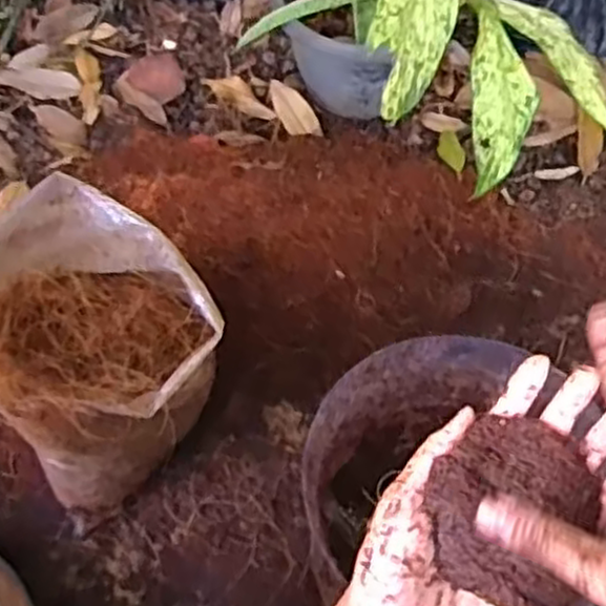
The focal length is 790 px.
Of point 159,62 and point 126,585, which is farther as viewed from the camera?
point 159,62

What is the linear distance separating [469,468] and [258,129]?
0.787 meters

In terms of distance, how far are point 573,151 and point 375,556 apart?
83.7cm

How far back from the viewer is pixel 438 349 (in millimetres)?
706

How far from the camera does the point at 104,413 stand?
0.635 m

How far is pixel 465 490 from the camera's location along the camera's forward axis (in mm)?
378

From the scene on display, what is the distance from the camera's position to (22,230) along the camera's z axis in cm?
72.0

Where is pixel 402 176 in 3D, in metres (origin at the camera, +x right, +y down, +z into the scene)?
(0.127, -0.161, 1.008)

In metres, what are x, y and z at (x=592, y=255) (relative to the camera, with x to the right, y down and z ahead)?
(0.370, -0.061, 1.015)

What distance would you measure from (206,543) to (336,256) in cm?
34.2

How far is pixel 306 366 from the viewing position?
921 mm

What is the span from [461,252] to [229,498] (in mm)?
416

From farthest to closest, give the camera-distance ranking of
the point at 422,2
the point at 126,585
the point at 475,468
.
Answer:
the point at 126,585, the point at 422,2, the point at 475,468

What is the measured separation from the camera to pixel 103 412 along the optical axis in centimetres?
63.4

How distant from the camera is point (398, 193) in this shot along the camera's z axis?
0.991 m

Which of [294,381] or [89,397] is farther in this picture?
[294,381]

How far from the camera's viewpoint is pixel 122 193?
40.17 inches

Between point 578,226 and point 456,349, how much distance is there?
1.383 feet

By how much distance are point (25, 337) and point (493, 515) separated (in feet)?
1.612

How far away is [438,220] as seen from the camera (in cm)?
101.1

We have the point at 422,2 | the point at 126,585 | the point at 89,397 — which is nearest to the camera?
the point at 89,397

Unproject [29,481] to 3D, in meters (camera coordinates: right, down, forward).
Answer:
(-0.294, 0.192, 0.860)
